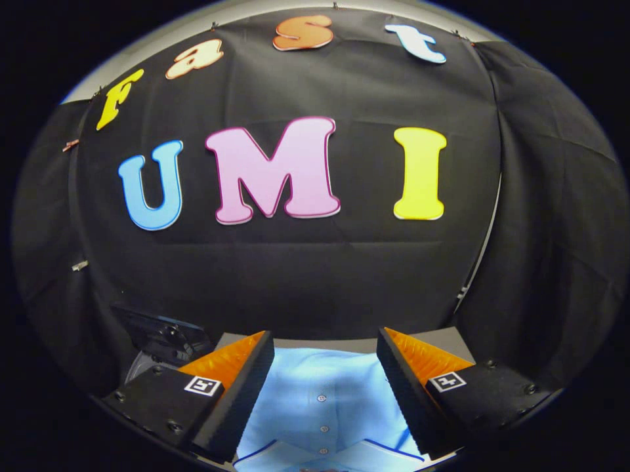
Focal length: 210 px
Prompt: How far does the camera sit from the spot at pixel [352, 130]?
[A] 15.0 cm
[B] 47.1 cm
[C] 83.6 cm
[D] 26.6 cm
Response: [B] 47.1 cm

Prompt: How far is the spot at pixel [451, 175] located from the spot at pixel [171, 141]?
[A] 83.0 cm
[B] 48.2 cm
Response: [A] 83.0 cm

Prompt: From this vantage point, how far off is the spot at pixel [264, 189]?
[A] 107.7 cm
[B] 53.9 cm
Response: [B] 53.9 cm

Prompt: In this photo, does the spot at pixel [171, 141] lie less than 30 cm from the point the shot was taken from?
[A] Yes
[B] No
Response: [B] No

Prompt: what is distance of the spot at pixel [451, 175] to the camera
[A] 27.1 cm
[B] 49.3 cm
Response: [B] 49.3 cm

